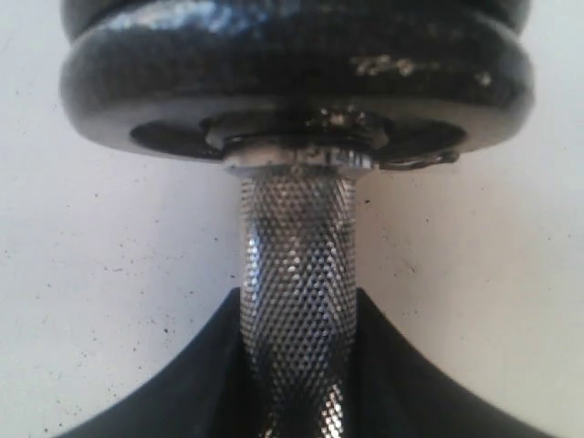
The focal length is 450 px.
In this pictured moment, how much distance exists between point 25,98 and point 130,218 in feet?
0.166

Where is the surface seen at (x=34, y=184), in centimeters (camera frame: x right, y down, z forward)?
(-7.9, -0.4, 14.0)

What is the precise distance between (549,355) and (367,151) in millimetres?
115

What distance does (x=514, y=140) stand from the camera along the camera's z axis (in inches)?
5.91

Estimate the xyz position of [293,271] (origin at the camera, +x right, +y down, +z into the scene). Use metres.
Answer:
(0.000, 0.013, 0.078)

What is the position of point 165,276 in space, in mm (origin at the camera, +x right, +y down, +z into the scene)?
(-39, 24, 140)

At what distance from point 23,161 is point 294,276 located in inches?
4.23

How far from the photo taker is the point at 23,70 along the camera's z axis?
0.471 ft

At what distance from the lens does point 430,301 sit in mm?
146

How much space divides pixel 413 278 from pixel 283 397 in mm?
78

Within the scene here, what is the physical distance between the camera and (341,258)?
80 millimetres

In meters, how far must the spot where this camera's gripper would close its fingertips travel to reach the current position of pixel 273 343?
0.039

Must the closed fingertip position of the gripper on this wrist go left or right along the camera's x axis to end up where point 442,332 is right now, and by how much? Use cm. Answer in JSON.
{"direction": "right", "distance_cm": 4.7}

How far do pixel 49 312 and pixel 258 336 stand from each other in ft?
0.287

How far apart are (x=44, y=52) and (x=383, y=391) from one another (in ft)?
0.463

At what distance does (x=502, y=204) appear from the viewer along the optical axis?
0.149 meters

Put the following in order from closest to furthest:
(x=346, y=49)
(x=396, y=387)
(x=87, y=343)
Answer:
(x=346, y=49) < (x=396, y=387) < (x=87, y=343)

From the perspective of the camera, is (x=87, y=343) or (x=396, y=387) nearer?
(x=396, y=387)

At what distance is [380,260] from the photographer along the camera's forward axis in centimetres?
14.6

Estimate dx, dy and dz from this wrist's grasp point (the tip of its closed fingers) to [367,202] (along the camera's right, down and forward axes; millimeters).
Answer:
(24, -31, 28)

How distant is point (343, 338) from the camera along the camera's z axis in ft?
0.277

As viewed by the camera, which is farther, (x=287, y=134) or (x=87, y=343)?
(x=87, y=343)

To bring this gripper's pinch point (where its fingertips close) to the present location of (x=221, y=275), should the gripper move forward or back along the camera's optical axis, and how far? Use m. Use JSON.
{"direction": "forward", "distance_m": 0.021}

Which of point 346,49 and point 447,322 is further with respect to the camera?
point 447,322

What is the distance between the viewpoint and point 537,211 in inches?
5.86

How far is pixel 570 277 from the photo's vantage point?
0.483 feet

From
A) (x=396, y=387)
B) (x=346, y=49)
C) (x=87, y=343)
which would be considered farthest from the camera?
(x=87, y=343)
